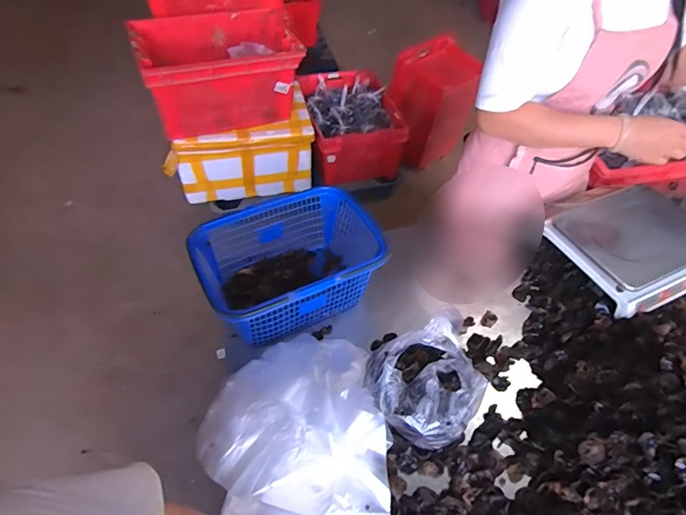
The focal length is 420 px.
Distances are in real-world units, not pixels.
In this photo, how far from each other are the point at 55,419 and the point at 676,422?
1.79 meters

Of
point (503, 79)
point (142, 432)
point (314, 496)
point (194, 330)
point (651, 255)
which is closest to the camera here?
point (314, 496)

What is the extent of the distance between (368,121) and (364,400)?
5.588ft

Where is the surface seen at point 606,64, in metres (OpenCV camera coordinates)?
(0.491, -0.360, 0.789)

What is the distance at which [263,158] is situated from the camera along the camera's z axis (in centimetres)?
193.5

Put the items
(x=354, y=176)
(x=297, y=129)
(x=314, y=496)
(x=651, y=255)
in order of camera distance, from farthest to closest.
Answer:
(x=354, y=176)
(x=297, y=129)
(x=651, y=255)
(x=314, y=496)

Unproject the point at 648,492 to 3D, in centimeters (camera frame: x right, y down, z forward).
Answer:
(44.9, 34.5, 62.2)

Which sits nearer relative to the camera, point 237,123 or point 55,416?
point 55,416

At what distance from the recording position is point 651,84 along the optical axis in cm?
92.5

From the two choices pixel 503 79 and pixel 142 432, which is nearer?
pixel 503 79

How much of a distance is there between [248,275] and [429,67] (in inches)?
71.78

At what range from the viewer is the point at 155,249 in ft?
6.29

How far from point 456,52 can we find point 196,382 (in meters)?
2.12

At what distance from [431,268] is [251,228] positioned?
42.9 cm

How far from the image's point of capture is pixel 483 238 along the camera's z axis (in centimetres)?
104.0

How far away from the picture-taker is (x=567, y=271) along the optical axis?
0.97m

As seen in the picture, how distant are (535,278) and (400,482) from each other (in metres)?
0.54

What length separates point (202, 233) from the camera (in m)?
0.80

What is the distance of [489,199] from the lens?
1.04 m

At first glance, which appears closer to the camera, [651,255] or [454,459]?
[454,459]

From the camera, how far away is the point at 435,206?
1087mm

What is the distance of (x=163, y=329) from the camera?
1.72 metres

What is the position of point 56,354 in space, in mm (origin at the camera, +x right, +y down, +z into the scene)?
(-1113, 378, 1641)
